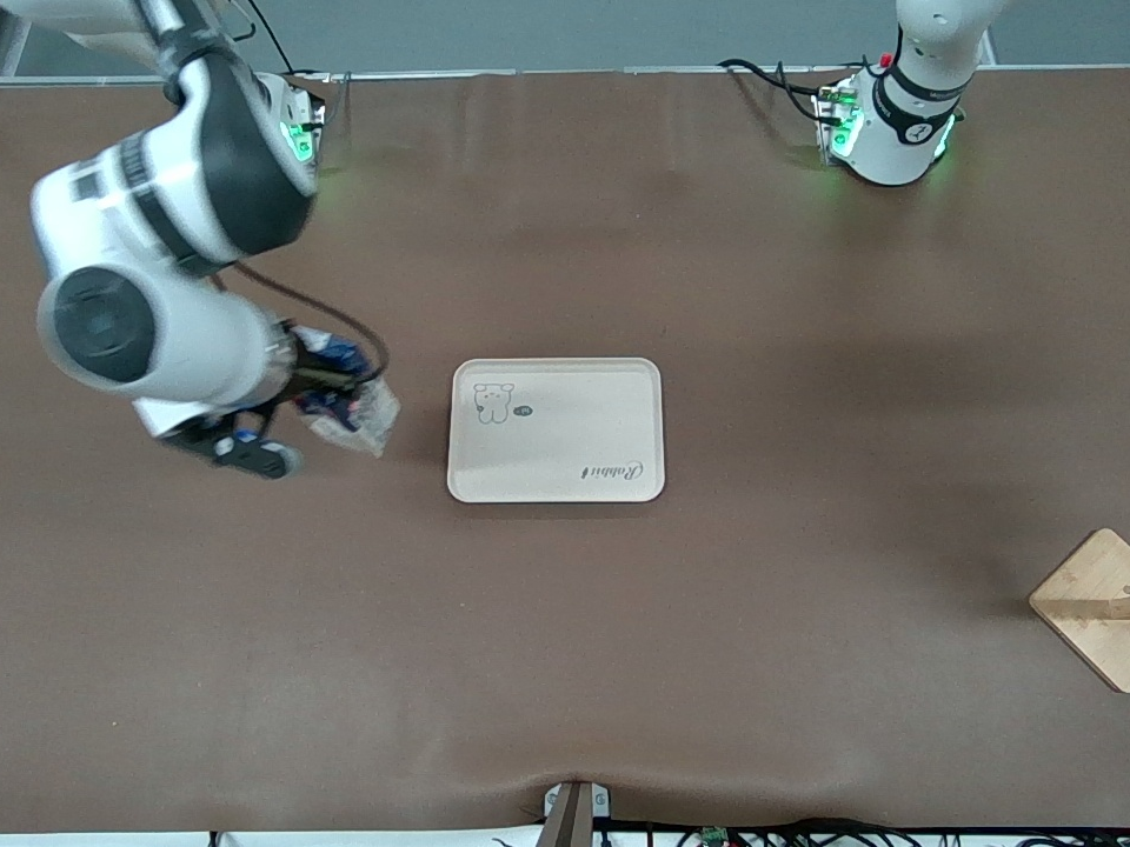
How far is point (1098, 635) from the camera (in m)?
1.00
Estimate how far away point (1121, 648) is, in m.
0.99
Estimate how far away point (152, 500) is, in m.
1.10
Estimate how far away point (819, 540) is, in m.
1.06
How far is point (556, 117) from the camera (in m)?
1.31
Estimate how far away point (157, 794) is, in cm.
96.8
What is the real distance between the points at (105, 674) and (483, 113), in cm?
101.7
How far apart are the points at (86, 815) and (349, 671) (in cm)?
35.3
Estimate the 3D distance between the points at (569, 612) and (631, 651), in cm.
9.6
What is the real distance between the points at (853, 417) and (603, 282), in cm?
42.6
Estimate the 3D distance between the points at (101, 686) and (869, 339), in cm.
117.6
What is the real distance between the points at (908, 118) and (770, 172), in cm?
21.8
